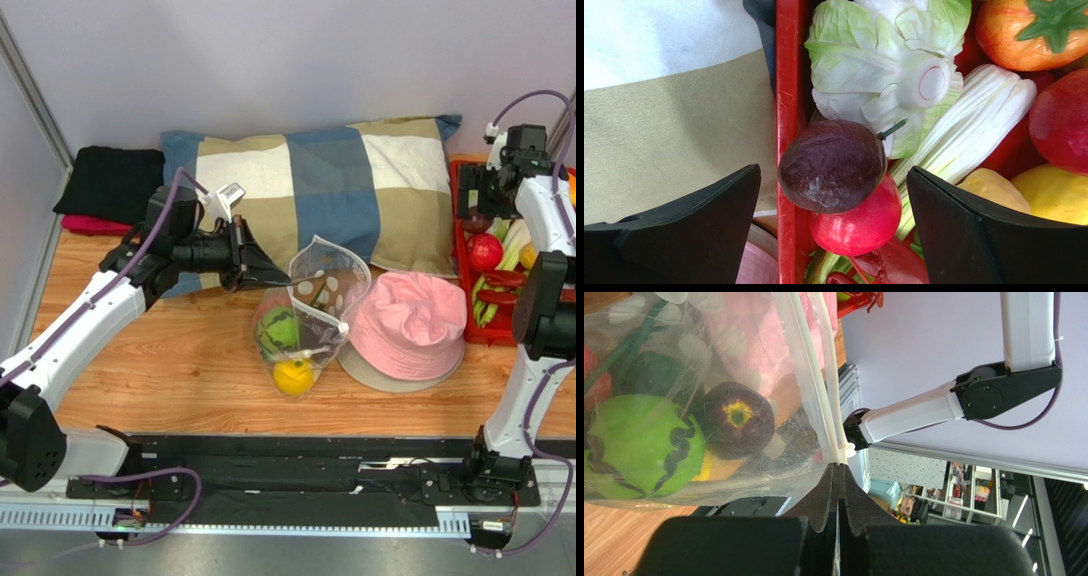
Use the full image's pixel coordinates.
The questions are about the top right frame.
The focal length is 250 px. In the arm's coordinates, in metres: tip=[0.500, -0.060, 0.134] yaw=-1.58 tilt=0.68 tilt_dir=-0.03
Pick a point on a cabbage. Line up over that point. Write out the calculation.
Cabbage: at (880, 53)
Spot straight below the gripper: (831, 169)
Gap right in the image ≈ 0.030 m
Gap up in the image ≈ 0.066 m
Image right, in the arm's axes = (cos(yaw), sin(yaw)) = (cos(-1.58), sin(-1.58)) = (-0.009, -1.000)
Image up, in the arm's axes = (-sin(yaw), cos(yaw)) = (1.000, -0.009)
Move = gap right × image right + gap up × image up = 0.030 × (-0.009, -1.000) + 0.066 × (1.000, -0.009) = (0.066, -0.031) m
Target = tip + move = (0.500, -0.060) + (0.066, -0.031) = (0.566, -0.091) m
Distance to move = √(0.066² + (-0.031)²) = 0.073 m
Lined up to begin with (within 0.02 m)? 0.073 ≥ 0.02, so no
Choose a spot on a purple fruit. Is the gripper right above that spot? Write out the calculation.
Purple fruit: at (832, 165)
Spot straight below the gripper: (831, 169)
Gap right in the image ≈ 0.001 m
Gap up in the image ≈ 0.007 m
Image right, in the arm's axes = (cos(yaw), sin(yaw)) = (cos(-1.58), sin(-1.58)) = (-0.009, -1.000)
Image up, in the arm's axes = (-sin(yaw), cos(yaw)) = (1.000, -0.009)
Move = gap right × image right + gap up × image up = 0.001 × (-0.009, -1.000) + 0.007 × (1.000, -0.009) = (0.007, -0.001) m
Target = tip + move = (0.500, -0.060) + (0.007, -0.001) = (0.507, -0.061) m
Distance to move = √(0.007² + (-0.001)²) = 0.007 m
Lined up (within 0.02 m)? 0.007 < 0.02, so yes
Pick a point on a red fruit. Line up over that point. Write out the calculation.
Red fruit: at (859, 221)
Spot straight below the gripper: (831, 169)
Gap right in the image ≈ 0.019 m
Gap up in the image ≈ -0.047 m
Image right, in the arm's axes = (cos(yaw), sin(yaw)) = (cos(-1.58), sin(-1.58)) = (-0.009, -1.000)
Image up, in the arm's axes = (-sin(yaw), cos(yaw)) = (1.000, -0.009)
Move = gap right × image right + gap up × image up = 0.019 × (-0.009, -1.000) + (-0.047) × (1.000, -0.009) = (-0.047, -0.019) m
Target = tip + move = (0.500, -0.060) + (-0.047, -0.019) = (0.453, -0.079) m
Distance to move = √((-0.047)² + (-0.019)²) = 0.051 m
Lined up to begin with (within 0.02 m)? 0.051 ≥ 0.02, so no
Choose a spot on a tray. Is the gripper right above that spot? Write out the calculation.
Tray: at (785, 71)
Spot straight below the gripper: (831, 169)
Gap right in the image ≈ -0.029 m
Gap up in the image ≈ 0.058 m
Image right, in the arm's axes = (cos(yaw), sin(yaw)) = (cos(-1.58), sin(-1.58)) = (-0.009, -1.000)
Image up, in the arm's axes = (-sin(yaw), cos(yaw)) = (1.000, -0.009)
Move = gap right × image right + gap up × image up = -0.029 × (-0.009, -1.000) + 0.058 × (1.000, -0.009) = (0.058, 0.028) m
Target = tip + move = (0.500, -0.060) + (0.058, 0.028) = (0.558, -0.032) m
Distance to move = √(0.058² + 0.028²) = 0.064 m
Lined up (within 0.02 m)? 0.064 ≥ 0.02, so no
